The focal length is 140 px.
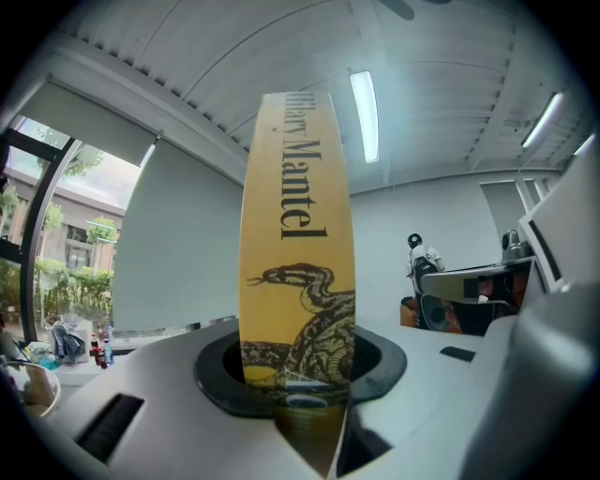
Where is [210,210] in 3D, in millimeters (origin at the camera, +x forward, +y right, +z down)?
(1523, -1081, -382)

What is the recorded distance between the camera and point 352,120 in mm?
1337

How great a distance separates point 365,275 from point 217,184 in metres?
2.75

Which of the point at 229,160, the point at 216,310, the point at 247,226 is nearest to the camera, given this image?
the point at 247,226

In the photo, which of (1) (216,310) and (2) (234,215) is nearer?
(1) (216,310)

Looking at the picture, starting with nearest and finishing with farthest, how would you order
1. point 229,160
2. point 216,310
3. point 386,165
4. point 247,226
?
point 247,226 < point 216,310 < point 229,160 < point 386,165

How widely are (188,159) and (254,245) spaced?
1.99 metres

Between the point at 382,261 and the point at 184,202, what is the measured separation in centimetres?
300.7

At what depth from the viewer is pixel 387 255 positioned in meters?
2.28

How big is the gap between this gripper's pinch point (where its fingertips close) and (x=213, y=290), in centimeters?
173.0

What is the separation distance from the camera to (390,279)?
2.20m

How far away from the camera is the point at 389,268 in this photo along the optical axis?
7.330 feet

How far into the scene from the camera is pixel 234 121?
51.60 inches

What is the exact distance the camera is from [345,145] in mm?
1748

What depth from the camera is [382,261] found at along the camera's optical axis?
2.30 meters

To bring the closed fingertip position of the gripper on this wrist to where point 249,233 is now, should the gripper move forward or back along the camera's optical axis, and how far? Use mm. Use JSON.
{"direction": "back", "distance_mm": 42}

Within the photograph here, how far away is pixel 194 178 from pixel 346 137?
1.99 m

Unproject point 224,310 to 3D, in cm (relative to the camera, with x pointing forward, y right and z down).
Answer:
(150.0, -91.5, 83.8)

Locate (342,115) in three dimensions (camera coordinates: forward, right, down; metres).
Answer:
(1.289, 0.500, -1.480)

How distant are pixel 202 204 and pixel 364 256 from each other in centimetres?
262.1

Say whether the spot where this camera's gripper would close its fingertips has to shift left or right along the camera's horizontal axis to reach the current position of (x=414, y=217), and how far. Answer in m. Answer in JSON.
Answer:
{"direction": "right", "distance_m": 2.066}

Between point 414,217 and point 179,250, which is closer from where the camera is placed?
point 179,250

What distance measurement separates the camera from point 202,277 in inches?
52.53

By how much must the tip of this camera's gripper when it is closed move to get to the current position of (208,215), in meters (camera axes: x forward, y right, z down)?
(1.386, -1.093, -0.373)

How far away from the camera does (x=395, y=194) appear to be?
232.8 centimetres

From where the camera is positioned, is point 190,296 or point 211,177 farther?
point 211,177

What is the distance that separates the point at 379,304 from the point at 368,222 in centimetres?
151.1
